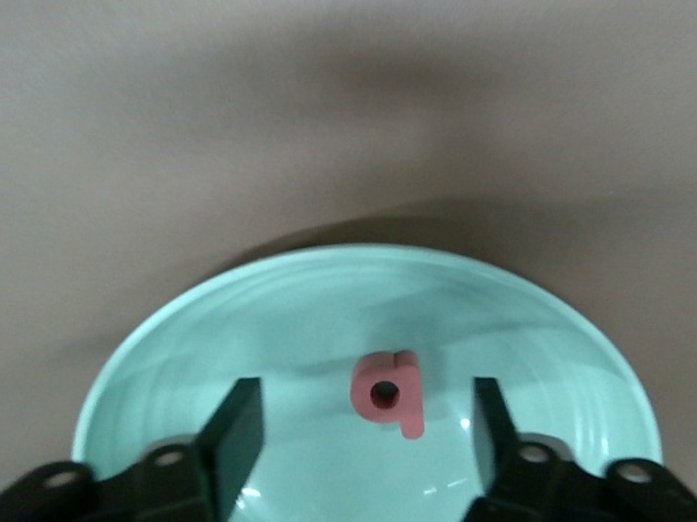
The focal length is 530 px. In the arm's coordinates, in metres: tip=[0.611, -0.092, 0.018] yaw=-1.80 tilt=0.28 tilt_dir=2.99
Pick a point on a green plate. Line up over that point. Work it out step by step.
Green plate: pixel (221, 327)
Where the gripper would land: (368, 371)
Error right in the picture ≈ -0.047 m
Error up in the picture ≈ 0.018 m
Picture right, in the arm's axes = (cos(yaw), sin(yaw)) = (cos(-1.80), sin(-1.80)) = (-0.227, -0.974)
Picture up, in the arm's axes = (-sin(yaw), cos(yaw)) = (0.974, -0.227)
Move = error right × picture right + error up × picture up = -0.047 × (-0.227, -0.974) + 0.018 × (0.974, -0.227) = (0.028, 0.042) m
Goal = tip + move = (0.611, -0.092) + (0.028, 0.042) = (0.639, -0.050) m
Length of the move = √(0.028² + 0.042²) = 0.050 m
Lined up already (within 0.02 m)? 0.050 ≥ 0.02, so no
